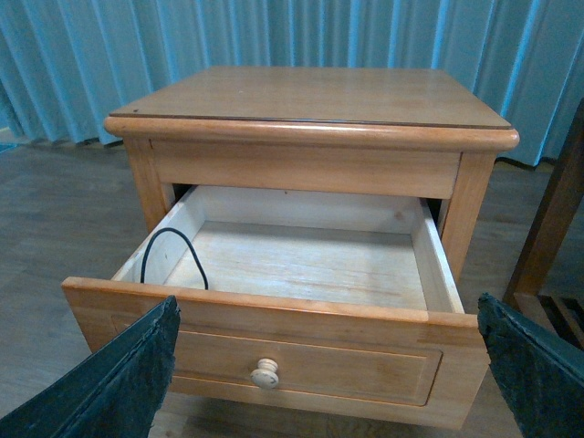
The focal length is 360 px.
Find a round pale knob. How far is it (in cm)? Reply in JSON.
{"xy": [265, 376], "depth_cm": 31.3}
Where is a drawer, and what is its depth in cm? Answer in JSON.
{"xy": [331, 285], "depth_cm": 46.9}
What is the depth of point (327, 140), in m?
0.41
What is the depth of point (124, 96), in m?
1.71
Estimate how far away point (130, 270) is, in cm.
38.7
